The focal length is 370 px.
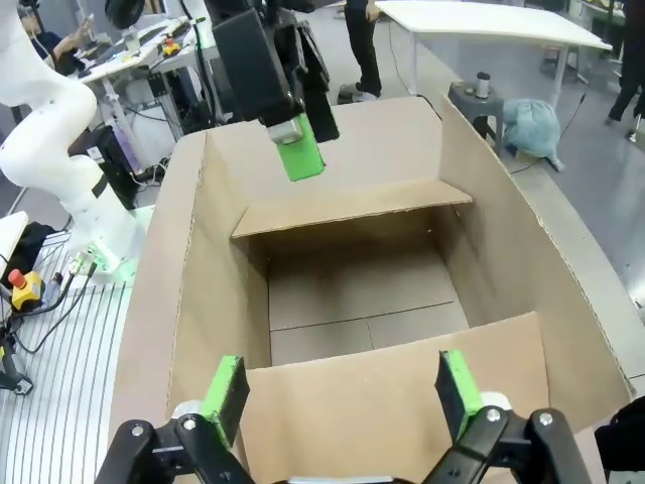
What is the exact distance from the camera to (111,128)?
2.080m

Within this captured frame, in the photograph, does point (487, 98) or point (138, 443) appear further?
point (487, 98)

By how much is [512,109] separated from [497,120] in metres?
0.267

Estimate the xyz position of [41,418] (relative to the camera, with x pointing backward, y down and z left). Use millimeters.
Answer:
(-550, 342, 566)

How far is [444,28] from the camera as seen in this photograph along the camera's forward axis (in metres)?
1.292

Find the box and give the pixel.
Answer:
(343, 292)

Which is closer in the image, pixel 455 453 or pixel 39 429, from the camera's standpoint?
pixel 455 453

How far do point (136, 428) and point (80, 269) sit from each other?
0.820 m

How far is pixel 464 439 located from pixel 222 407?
73mm

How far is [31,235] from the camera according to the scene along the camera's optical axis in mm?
1076

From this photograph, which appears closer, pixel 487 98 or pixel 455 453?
pixel 455 453

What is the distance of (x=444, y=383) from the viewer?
125mm

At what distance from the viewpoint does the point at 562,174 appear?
198.5 cm

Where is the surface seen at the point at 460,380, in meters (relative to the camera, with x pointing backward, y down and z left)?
(-0.112, 0.043, -0.048)

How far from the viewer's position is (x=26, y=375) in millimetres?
620

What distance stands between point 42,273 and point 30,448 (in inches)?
19.54

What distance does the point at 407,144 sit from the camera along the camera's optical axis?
2.163 ft

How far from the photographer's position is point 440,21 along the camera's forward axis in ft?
4.510
